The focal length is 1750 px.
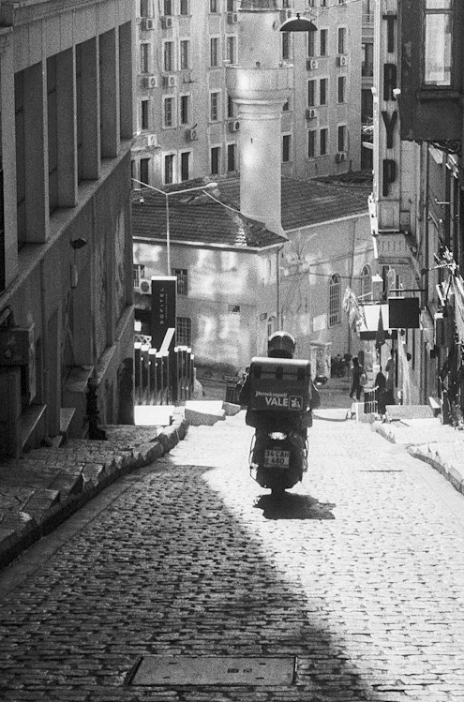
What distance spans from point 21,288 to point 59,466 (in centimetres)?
207

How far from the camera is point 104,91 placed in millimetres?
26972

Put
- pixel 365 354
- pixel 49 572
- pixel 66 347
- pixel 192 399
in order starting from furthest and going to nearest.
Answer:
pixel 365 354 → pixel 192 399 → pixel 66 347 → pixel 49 572

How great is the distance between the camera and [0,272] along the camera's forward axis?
17.3 metres

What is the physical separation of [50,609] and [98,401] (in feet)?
48.3

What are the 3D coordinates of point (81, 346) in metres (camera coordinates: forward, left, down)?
(24.67, 2.12, -0.07)

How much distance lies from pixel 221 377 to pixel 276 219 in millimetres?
6640

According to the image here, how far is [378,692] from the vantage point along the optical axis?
8354 millimetres

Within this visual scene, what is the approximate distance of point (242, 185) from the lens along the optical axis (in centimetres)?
5997

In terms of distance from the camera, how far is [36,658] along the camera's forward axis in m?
9.08

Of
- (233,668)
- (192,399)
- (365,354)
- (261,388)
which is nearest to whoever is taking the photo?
(233,668)

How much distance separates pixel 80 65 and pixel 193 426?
10816 mm

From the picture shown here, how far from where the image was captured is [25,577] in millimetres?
11841

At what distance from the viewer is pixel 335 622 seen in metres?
10.3

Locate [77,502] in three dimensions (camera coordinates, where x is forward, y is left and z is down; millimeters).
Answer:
(15587, 1368, 1340)

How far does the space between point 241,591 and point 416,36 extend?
14.8 meters

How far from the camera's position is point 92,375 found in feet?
80.8

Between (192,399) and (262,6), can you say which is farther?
(262,6)

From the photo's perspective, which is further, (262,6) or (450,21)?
(262,6)

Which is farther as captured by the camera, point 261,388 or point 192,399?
point 192,399

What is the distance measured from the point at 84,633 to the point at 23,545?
3.08 meters

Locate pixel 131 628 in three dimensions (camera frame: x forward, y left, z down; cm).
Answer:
(1008, 57, 158)

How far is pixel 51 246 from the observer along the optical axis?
20.5 meters
